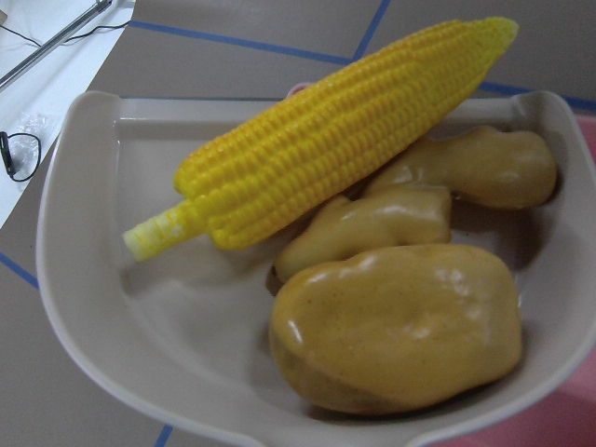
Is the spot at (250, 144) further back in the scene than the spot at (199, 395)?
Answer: yes
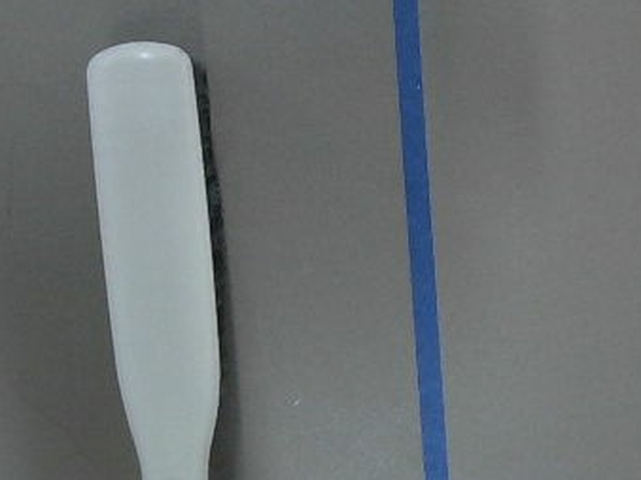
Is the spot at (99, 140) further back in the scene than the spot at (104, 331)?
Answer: no
